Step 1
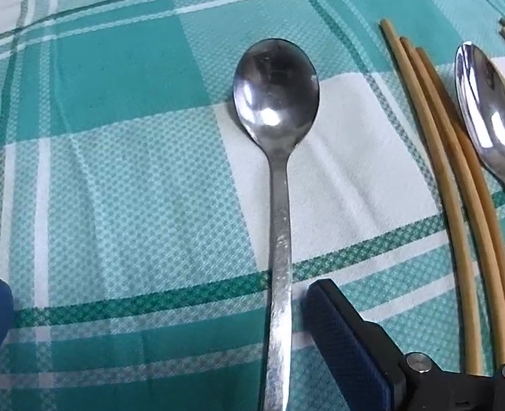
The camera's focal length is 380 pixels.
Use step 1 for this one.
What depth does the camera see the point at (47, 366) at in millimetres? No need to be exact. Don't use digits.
One hundred two millimetres.

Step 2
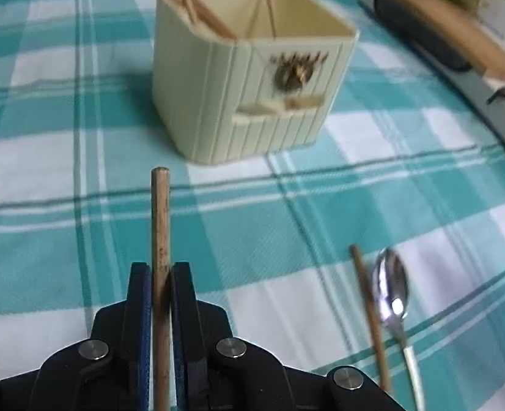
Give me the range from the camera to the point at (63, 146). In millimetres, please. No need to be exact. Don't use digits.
Three hundred four millimetres.

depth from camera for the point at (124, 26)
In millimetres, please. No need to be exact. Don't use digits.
Four hundred fifty-nine millimetres.

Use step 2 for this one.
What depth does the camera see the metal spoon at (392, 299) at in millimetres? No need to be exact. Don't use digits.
Two hundred seventy-six millimetres.

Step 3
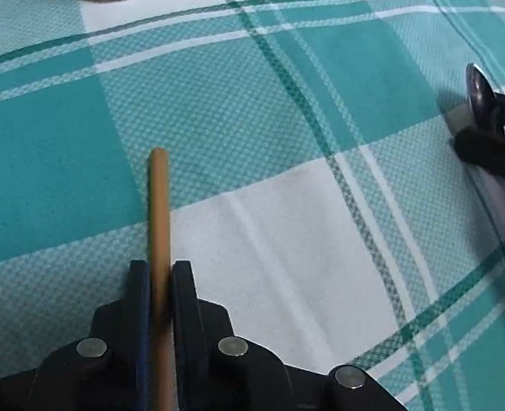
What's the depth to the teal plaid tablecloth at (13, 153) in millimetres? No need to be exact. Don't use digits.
One hundred twenty-three millimetres.

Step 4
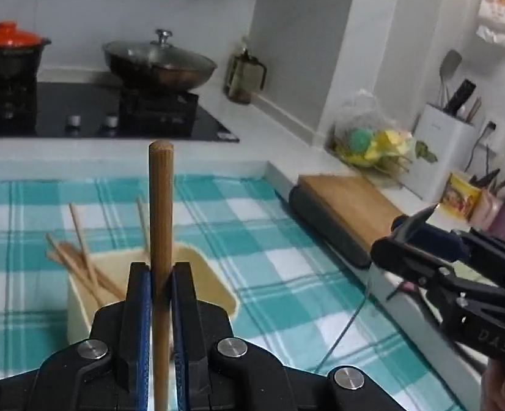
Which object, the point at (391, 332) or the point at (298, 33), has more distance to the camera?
The point at (298, 33).

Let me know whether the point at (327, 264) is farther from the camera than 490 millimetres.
Yes.

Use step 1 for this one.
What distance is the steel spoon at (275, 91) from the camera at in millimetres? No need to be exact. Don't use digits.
One hundred forty-four millimetres.

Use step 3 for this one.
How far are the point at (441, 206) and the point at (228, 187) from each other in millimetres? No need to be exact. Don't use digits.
One hundred two millimetres.

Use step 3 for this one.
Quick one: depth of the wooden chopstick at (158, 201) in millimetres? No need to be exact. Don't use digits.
One hundred twenty-nine millimetres.

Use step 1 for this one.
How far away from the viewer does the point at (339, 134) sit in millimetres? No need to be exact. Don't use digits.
One hundred fifty-one millimetres.

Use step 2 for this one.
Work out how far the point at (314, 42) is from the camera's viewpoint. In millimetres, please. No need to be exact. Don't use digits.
Two hundred seventy-one millimetres.

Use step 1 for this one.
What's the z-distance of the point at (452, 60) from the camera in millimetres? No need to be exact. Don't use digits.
One hundred eighty-three millimetres.

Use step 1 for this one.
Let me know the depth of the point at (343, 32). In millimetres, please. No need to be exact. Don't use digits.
One hundred eighty-three millimetres.

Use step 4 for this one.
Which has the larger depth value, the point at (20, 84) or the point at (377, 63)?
The point at (377, 63).

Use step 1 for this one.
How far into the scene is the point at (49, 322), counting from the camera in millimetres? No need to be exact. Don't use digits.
One hundred nine millimetres.

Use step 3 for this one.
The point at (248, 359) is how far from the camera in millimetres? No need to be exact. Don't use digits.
Eighty millimetres.

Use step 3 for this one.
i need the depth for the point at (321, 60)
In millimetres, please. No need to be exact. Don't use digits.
One hundred seventy-five millimetres.

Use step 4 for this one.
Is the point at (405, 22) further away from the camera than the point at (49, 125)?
Yes.

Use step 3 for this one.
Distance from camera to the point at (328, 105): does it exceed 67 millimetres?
Yes.

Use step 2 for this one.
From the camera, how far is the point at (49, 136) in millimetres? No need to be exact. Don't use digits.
Three hundred seven millimetres.

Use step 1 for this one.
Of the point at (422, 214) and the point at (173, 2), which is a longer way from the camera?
The point at (173, 2).

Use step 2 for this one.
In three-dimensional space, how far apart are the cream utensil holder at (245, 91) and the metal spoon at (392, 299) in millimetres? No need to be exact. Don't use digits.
One hundred ninety-six millimetres.

